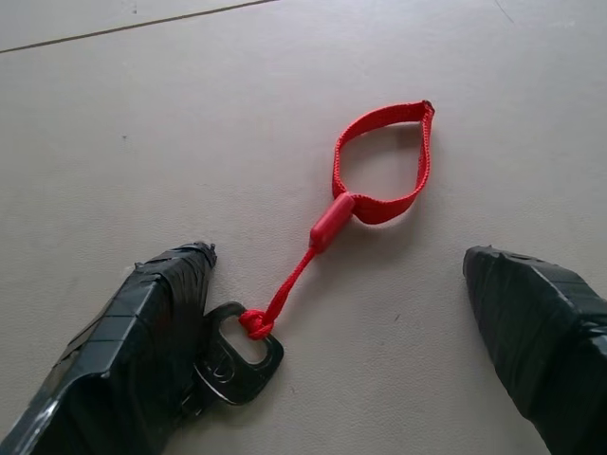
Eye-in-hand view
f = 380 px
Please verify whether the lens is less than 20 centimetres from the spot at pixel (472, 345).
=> yes
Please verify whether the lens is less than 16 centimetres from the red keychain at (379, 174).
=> yes
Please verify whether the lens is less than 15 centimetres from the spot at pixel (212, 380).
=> yes
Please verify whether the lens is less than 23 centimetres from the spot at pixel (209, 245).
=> yes
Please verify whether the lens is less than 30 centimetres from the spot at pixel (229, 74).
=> yes
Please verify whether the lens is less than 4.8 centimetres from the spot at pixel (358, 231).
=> no
